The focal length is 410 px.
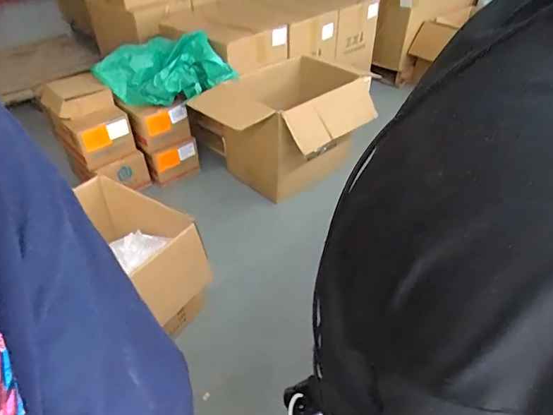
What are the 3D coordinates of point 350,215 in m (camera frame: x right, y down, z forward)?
(0.066, 0.007, 0.373)

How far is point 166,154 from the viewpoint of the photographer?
1580mm

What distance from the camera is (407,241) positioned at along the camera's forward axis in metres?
0.367

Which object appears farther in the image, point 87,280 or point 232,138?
point 232,138

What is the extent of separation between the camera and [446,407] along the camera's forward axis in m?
0.187

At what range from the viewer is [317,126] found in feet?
4.515

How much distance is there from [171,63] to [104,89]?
0.283 meters

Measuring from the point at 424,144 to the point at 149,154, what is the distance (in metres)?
1.469

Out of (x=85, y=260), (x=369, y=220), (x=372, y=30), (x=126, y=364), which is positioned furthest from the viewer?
(x=372, y=30)

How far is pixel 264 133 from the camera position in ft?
4.750

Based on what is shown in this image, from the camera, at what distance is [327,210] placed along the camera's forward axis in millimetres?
1653

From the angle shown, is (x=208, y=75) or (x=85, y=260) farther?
(x=208, y=75)

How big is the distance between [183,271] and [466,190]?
0.897 metres

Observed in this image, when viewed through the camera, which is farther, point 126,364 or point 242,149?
point 242,149

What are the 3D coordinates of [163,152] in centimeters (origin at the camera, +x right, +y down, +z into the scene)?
(-43.2, -21.3, 158.5)

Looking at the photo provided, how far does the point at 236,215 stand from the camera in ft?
5.842

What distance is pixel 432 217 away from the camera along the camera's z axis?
33.9cm

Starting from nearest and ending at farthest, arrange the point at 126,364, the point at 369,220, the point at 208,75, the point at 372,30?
the point at 126,364 → the point at 369,220 → the point at 208,75 → the point at 372,30

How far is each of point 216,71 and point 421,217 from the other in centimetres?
128.2

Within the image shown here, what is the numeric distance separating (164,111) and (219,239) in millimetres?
586

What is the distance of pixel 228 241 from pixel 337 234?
1429 mm

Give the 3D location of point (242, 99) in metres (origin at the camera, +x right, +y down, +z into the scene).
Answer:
(-0.118, -0.380, 1.449)

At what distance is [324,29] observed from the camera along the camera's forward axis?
5.124 ft
